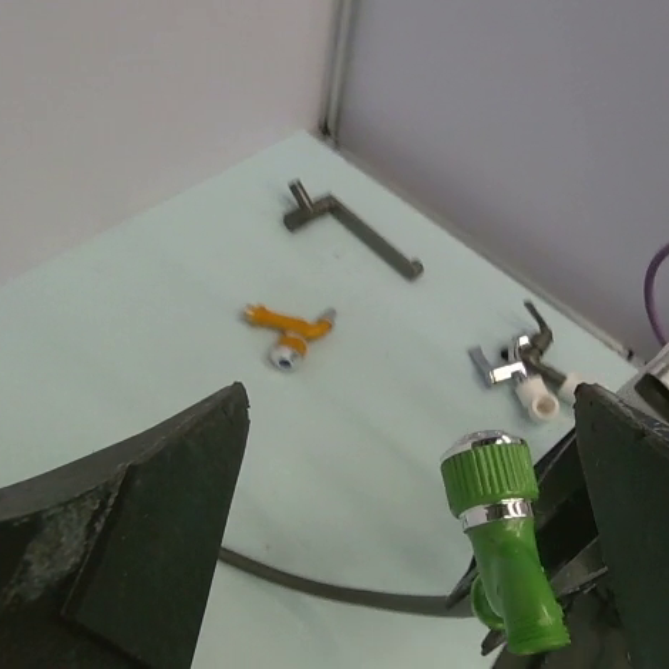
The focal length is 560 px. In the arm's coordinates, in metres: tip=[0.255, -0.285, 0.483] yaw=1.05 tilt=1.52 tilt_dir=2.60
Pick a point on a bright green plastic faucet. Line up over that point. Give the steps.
Bright green plastic faucet: at (488, 473)
Where the gripper would land: (299, 640)
Offset right in the picture ≈ 0.046 m
Offset up in the picture ≈ 0.009 m
Picture right, in the arm's axes = (cos(yaw), sin(yaw)) = (cos(1.05), sin(1.05)) = (0.498, 0.867)
Picture up, in the arm's axes = (-sin(yaw), cos(yaw)) = (-0.867, 0.498)
Move = offset right × picture right + offset up × picture up = 0.046 × (0.498, 0.867) + 0.009 × (-0.867, 0.498) = (0.015, 0.044) m
New position = tip + move = (0.255, -0.285) + (0.015, 0.044) = (0.270, -0.241) m
Length of the move = √(0.015² + 0.044²) = 0.046 m
Lined up before moving (within 0.02 m)? 0.046 ≥ 0.02, so no
